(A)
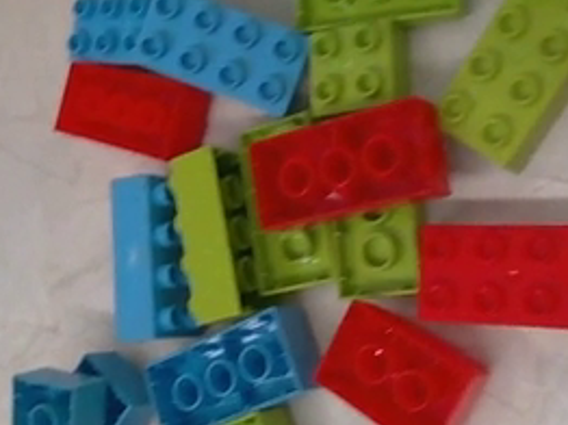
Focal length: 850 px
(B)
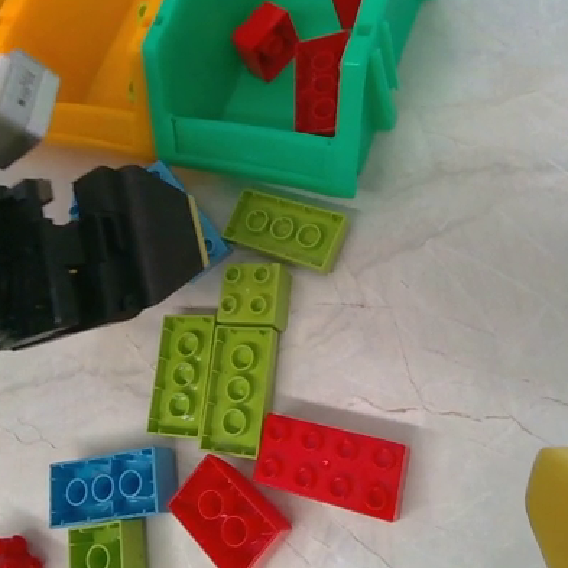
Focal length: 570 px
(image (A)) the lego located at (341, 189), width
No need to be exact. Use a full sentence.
Edge to edge, the lego located at (341, 189) spans 3 cm.
